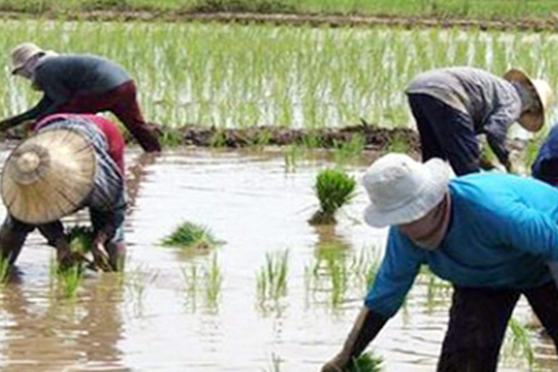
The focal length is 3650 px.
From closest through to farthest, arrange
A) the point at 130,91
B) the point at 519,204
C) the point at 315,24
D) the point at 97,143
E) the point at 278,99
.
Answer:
1. the point at 519,204
2. the point at 97,143
3. the point at 130,91
4. the point at 278,99
5. the point at 315,24

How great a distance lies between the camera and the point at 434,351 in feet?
39.1

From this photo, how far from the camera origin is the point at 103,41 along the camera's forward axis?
30786 millimetres

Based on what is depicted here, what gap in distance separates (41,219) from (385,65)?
14.7 metres

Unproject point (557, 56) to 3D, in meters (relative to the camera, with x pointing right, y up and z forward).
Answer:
(2.30, 1.08, 30.15)

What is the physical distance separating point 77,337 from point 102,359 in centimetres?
66

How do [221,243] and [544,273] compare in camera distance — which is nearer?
[544,273]

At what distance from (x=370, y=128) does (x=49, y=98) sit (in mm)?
3529

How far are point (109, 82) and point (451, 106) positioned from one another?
4.75 metres

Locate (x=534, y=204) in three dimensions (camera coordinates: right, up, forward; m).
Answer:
(0.66, -0.05, 9.47)

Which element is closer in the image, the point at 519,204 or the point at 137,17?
the point at 519,204

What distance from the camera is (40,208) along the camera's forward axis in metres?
13.8

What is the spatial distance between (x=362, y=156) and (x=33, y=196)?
7569mm

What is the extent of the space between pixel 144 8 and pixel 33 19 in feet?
8.68

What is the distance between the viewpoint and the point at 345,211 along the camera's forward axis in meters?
17.7

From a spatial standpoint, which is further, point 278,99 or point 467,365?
point 278,99

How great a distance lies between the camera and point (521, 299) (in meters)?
14.0

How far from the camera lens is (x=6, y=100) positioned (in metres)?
24.7

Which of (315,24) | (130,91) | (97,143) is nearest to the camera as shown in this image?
(97,143)

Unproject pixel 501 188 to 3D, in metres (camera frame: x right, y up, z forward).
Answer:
(0.57, -0.01, 9.40)

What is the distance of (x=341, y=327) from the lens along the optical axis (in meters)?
12.7

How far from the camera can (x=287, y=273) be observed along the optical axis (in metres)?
14.6

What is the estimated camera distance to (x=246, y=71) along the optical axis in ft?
91.2
